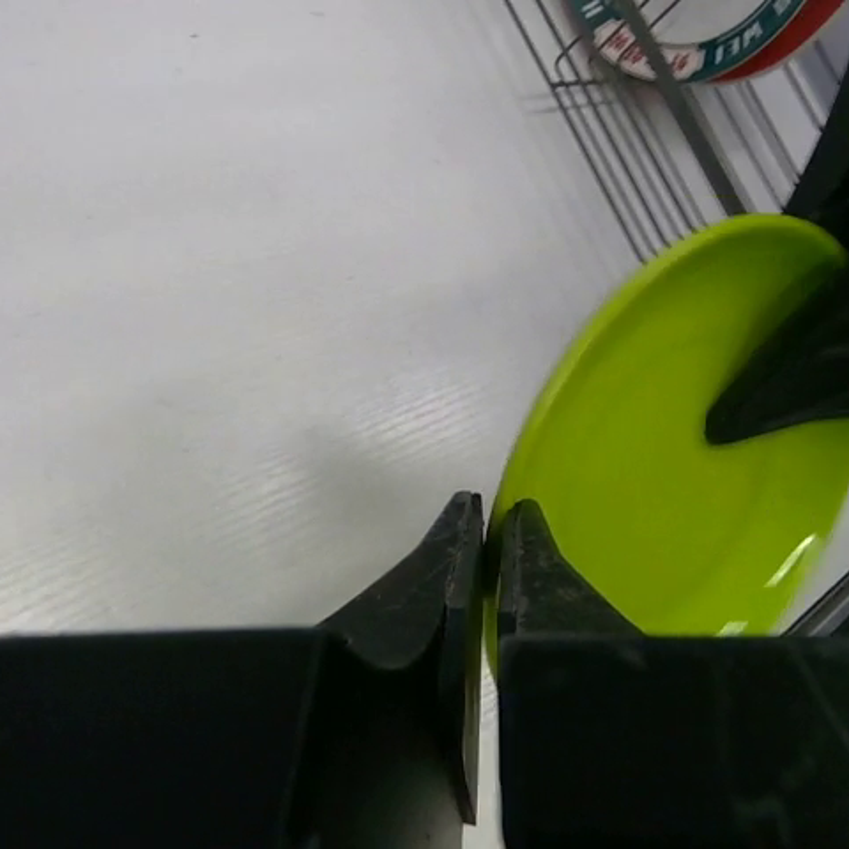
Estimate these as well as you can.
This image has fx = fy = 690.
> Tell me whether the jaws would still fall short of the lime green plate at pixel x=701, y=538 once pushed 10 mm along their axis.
yes
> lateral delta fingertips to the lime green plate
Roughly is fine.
right: 59 mm
